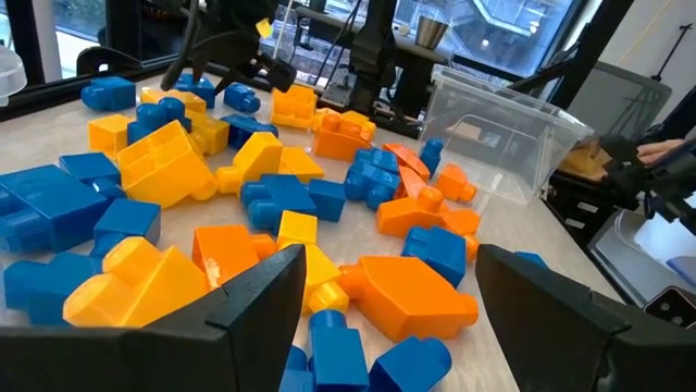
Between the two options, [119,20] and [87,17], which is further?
[87,17]

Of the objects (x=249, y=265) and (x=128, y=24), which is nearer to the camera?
(x=249, y=265)

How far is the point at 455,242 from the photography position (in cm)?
35.8

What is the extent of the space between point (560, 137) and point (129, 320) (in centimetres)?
59.8

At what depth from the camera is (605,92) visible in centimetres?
146.4

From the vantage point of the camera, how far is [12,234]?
22.4cm

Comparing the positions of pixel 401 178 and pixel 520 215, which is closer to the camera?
pixel 401 178

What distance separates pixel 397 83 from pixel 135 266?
34.46 inches

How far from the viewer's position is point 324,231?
1.205ft

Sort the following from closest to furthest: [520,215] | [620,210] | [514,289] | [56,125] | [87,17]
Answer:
[514,289] < [56,125] < [520,215] < [620,210] < [87,17]

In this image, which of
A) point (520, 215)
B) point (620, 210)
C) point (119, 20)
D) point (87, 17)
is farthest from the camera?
point (87, 17)

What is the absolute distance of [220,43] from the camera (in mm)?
388

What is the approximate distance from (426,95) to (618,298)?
26.49 inches

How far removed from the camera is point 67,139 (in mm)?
364

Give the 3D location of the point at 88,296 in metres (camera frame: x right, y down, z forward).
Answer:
(-0.128, 0.048, 0.170)

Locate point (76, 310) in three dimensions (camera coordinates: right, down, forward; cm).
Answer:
(-13.2, 5.4, 16.8)

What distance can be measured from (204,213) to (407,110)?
747 millimetres

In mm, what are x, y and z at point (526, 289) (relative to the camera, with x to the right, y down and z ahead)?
(40, 20, 80)

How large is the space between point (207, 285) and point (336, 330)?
8.8 centimetres

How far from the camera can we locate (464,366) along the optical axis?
0.267m

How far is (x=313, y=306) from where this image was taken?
258 millimetres

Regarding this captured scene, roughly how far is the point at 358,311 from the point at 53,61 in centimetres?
230.8

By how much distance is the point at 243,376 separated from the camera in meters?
0.063
